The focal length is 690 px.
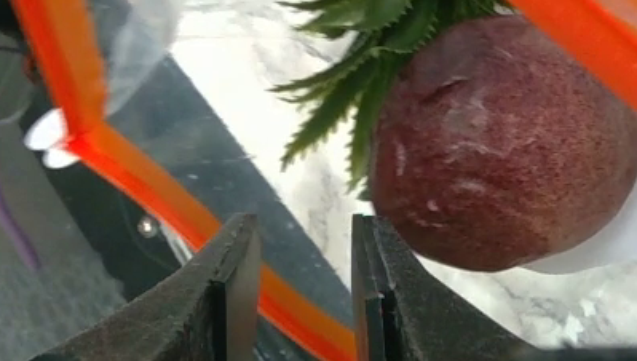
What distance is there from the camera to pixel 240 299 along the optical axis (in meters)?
0.119

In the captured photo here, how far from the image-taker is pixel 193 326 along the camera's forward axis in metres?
0.088

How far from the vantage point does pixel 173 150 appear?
1.303 feet

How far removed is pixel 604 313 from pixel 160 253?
9.52 inches

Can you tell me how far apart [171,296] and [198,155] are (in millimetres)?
293

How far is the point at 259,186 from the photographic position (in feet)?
1.200

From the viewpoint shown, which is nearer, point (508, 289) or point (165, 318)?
point (165, 318)

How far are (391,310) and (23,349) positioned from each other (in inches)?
17.63

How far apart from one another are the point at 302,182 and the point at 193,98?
0.086m

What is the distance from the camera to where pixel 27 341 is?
47.5 centimetres

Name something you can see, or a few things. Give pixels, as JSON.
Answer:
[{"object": "dark red-brown round fruit", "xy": [500, 146]}]

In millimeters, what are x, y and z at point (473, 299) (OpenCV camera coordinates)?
(68, 52, 304)

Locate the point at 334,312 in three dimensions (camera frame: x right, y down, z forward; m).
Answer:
(0.008, 0.064, 0.344)

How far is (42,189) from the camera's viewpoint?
460mm

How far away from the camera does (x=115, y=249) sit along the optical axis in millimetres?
424

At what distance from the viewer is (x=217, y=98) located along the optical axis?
1.244 feet
